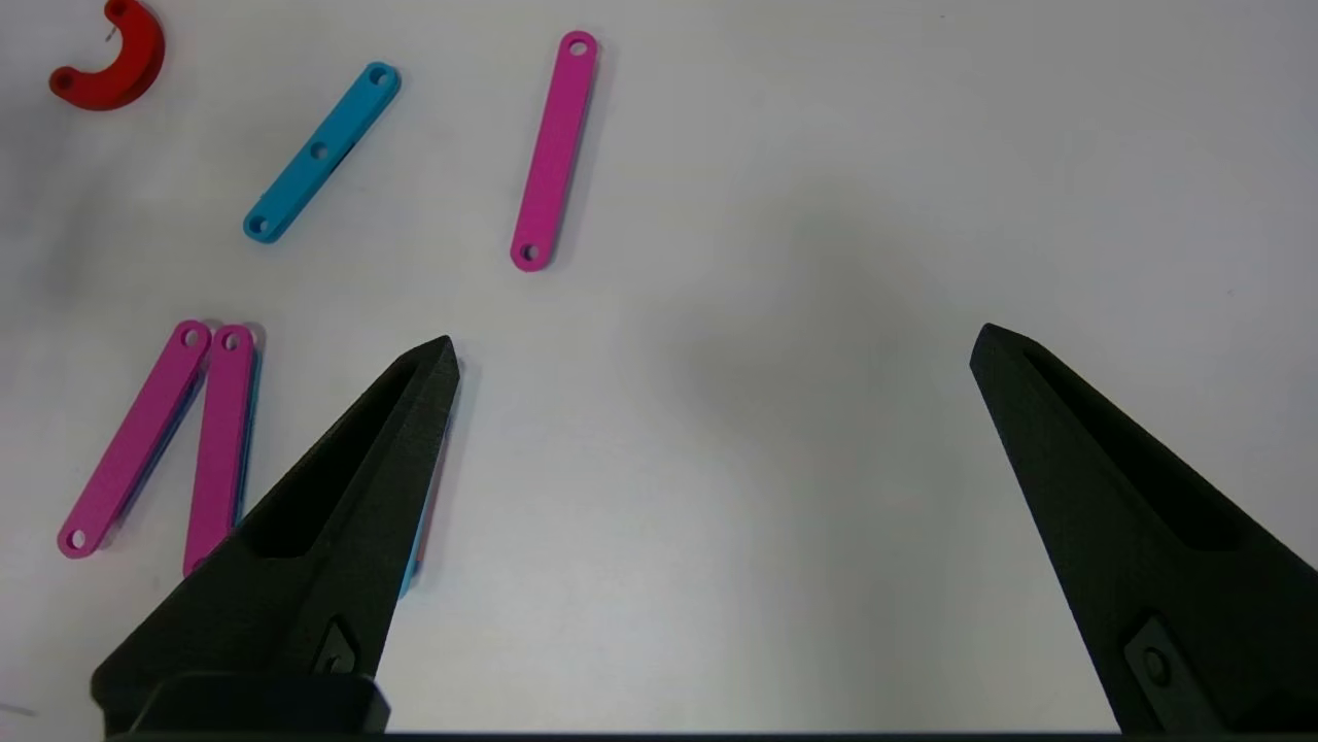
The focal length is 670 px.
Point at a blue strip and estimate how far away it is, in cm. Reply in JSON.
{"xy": [368, 96], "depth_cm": 35.4}
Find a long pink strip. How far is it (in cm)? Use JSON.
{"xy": [221, 449], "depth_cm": 33.2}
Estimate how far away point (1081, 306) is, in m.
0.329
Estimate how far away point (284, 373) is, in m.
0.346
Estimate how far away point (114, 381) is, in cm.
35.1
